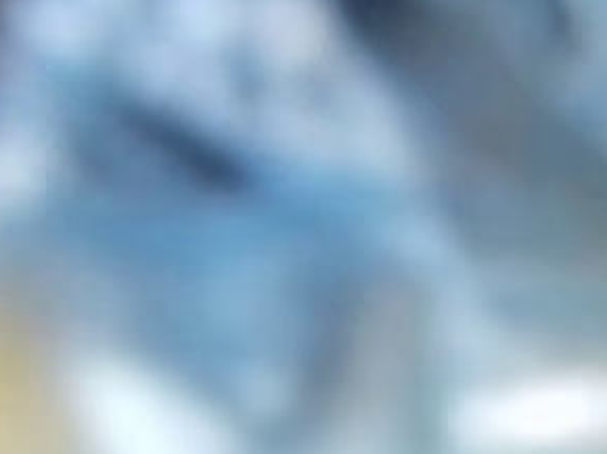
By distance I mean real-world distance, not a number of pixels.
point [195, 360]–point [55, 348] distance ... 3 centimeters.
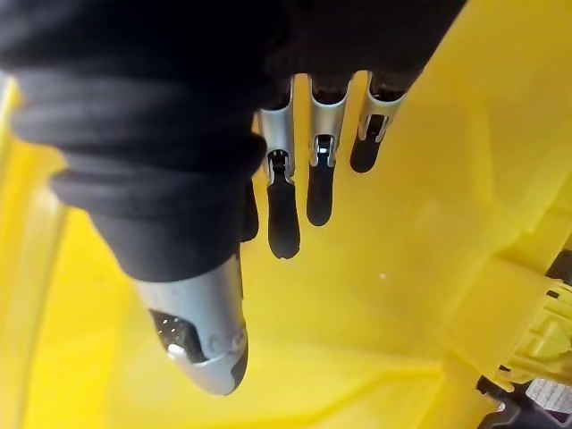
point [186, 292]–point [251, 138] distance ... 4 centimeters.
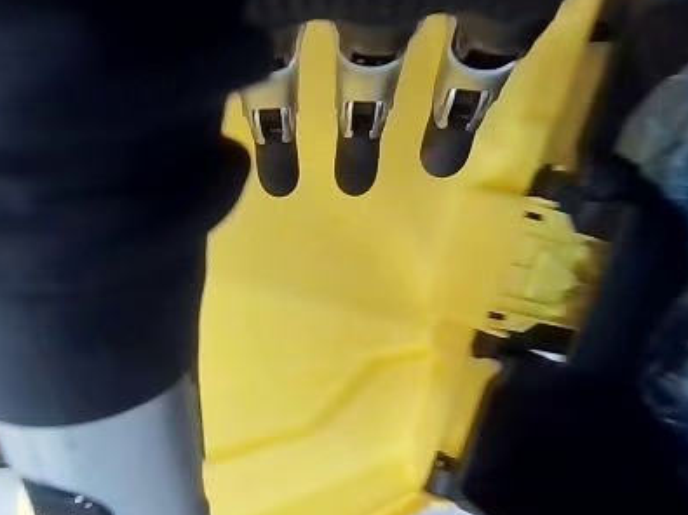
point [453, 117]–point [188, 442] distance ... 13 centimeters.
